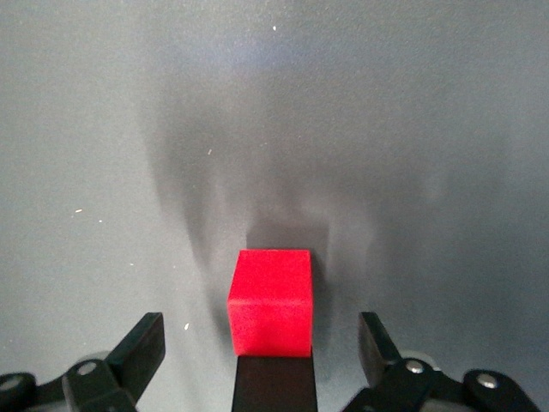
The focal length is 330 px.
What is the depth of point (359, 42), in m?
0.136
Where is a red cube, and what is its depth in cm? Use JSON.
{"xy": [270, 300], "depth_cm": 13.3}
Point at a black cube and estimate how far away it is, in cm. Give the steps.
Location: (274, 385)
Opposite edges: (235, 384), (315, 384)
Size in pixels = 315 - 235 = 80 px
Real size ≈ 3.3 cm
Distance = focal length × real size / size in pixels = 330 × 3.3 / 80 = 13.6 cm
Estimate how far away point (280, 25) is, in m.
0.136
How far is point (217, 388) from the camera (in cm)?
21.1
